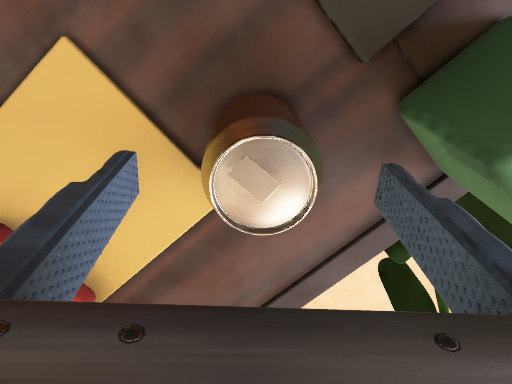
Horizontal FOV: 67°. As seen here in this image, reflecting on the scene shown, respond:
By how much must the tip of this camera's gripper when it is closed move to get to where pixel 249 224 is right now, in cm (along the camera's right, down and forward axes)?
(-0.5, 2.5, -0.3)

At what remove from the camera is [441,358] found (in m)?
0.07

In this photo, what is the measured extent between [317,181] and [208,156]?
57 millimetres

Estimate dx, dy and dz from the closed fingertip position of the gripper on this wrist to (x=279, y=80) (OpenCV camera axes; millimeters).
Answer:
(14, -68, 51)

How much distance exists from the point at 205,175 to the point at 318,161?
5.9 cm

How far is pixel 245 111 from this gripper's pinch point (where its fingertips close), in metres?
0.04

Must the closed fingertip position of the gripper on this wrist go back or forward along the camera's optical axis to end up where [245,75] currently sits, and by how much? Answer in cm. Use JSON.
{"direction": "forward", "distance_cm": 5.0}

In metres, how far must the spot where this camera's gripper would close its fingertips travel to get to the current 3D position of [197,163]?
0.09

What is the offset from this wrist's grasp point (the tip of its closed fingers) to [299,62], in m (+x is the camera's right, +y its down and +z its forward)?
(0.027, -0.078, 0.047)

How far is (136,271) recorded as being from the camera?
0.31m

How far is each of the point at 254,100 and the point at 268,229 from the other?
0.08 m

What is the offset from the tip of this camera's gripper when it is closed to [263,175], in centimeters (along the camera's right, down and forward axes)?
(0.2, -0.1, -1.6)

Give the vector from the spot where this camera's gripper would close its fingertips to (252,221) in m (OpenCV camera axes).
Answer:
(-0.004, 0.023, -0.004)

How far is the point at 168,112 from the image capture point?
0.27 m

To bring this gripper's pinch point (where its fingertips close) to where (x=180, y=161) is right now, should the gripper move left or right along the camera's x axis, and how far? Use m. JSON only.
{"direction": "left", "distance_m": 0.056}

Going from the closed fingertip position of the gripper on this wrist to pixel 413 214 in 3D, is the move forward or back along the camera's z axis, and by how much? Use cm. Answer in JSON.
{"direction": "back", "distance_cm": 4.2}

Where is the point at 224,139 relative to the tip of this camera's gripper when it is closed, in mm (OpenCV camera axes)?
(-18, -19, -16)

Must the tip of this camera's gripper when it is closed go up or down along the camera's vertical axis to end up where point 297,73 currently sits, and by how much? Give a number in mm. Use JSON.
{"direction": "up", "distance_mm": 72}

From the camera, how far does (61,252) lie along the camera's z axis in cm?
11.7

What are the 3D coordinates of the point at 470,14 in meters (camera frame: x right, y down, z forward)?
(0.137, -0.113, 0.246)
